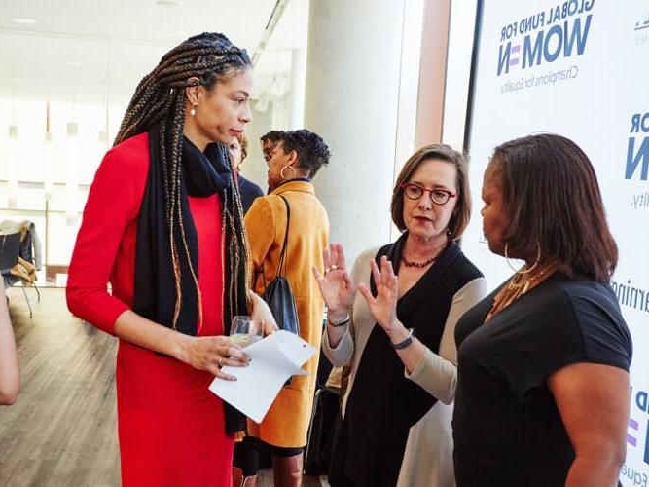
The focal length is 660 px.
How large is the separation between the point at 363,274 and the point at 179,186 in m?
0.67

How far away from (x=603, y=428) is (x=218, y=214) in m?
1.10

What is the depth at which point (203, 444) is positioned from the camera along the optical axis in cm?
177

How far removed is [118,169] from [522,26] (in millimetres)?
1812

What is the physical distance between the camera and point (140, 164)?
1654mm

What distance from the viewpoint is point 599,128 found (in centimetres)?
202

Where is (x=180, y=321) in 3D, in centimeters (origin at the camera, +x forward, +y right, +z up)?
(169, -36, -20)

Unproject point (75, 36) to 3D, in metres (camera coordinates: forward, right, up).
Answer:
(8.72, -3.26, 2.71)

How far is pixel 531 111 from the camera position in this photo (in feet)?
8.42

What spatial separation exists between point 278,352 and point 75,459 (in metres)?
2.83

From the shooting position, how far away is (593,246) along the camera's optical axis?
4.34 ft

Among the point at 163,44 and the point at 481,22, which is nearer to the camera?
the point at 481,22

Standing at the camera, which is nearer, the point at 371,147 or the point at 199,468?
the point at 199,468

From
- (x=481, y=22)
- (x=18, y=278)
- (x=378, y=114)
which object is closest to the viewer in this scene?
(x=481, y=22)

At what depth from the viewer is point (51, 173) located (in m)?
10.4

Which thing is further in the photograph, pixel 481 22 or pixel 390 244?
pixel 481 22

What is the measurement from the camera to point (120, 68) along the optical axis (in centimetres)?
1059

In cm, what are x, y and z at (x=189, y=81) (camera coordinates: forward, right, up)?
(172, -35, 42)

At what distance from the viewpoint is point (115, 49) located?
926 centimetres

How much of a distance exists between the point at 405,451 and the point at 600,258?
31.7 inches

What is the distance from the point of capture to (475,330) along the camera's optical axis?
1.50m

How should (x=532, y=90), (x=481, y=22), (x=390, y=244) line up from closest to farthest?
(x=390, y=244)
(x=532, y=90)
(x=481, y=22)

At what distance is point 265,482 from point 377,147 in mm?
2188
